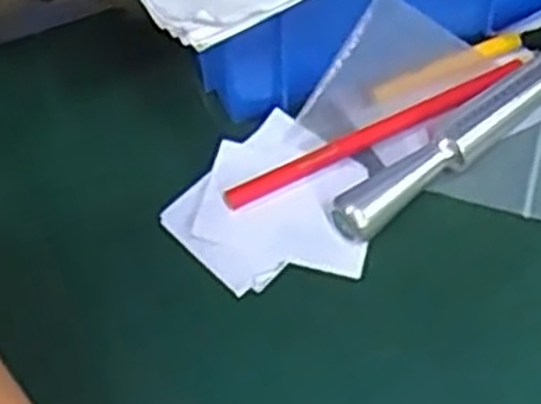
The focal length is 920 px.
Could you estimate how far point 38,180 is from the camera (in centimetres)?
42.0

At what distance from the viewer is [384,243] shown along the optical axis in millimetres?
394

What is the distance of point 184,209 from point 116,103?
0.07 metres

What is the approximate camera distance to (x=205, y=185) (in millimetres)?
406

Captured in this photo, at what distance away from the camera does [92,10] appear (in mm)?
475

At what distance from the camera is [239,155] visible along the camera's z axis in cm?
41.5

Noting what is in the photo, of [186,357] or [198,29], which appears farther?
[186,357]

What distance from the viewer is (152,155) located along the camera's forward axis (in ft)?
1.37

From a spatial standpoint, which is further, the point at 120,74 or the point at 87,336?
the point at 120,74

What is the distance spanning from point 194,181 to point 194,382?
0.292ft

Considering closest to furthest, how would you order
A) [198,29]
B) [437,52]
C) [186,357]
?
[198,29], [186,357], [437,52]

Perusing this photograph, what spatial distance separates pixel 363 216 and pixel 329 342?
0.174ft

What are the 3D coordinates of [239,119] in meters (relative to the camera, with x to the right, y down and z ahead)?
(-0.015, -0.039, 0.425)

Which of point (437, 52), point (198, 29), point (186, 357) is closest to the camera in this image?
point (198, 29)

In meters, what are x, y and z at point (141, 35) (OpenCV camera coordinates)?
(-0.064, -0.082, 0.450)

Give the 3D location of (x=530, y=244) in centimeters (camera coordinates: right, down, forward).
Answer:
(11.0, 1.8, 38.9)

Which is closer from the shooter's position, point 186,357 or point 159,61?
point 186,357

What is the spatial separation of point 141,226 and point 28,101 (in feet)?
0.32

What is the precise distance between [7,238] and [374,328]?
0.542ft

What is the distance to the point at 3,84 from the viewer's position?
0.45 m

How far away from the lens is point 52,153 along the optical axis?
1.398 feet

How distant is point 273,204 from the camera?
39.9cm

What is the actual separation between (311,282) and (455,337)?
2.47 inches
